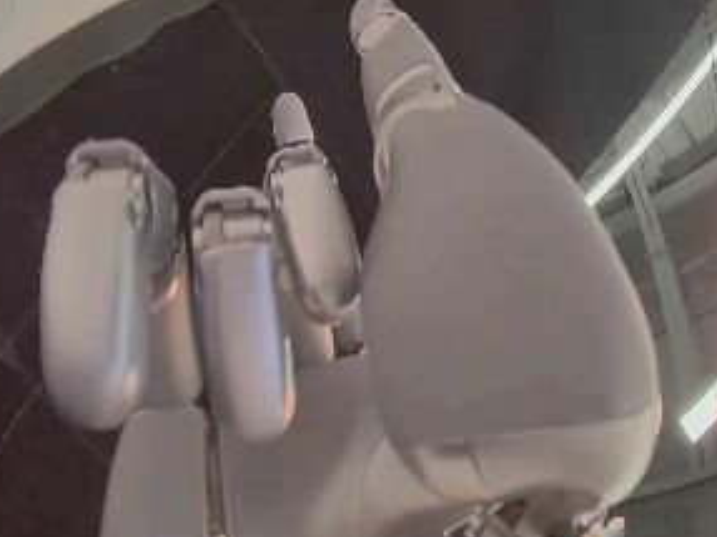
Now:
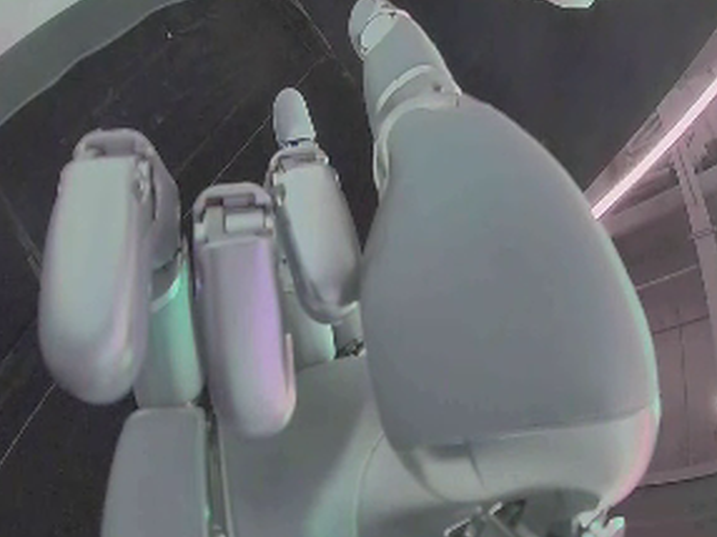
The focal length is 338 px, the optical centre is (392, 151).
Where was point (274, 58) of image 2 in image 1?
[223, 99]
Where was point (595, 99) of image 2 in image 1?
[551, 133]
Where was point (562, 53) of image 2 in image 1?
[518, 89]
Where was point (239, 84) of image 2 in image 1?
[186, 126]
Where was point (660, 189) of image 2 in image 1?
[616, 210]
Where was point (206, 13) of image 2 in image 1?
[153, 51]
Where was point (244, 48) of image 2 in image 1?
[192, 88]
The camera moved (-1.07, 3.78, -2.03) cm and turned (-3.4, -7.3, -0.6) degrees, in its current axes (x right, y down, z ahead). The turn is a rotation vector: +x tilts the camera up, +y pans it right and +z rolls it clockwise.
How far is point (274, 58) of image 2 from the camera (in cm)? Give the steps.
In image 1: (223, 99)
Lens distortion: too large to triangulate
Estimated depth ≈ 84.2 cm
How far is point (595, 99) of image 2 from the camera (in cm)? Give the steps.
In image 1: (551, 133)
Lens distortion: too large to triangulate
Estimated depth ≈ 105.8 cm
